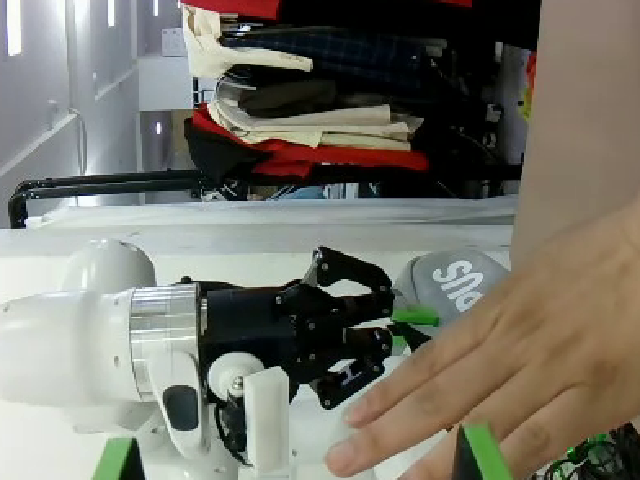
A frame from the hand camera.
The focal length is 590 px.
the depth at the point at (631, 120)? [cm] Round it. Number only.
64
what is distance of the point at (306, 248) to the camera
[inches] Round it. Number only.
74
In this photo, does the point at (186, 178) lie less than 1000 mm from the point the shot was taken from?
No.
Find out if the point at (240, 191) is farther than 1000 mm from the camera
Yes.
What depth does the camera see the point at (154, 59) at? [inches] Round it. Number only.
221
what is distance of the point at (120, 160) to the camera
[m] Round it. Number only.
5.15
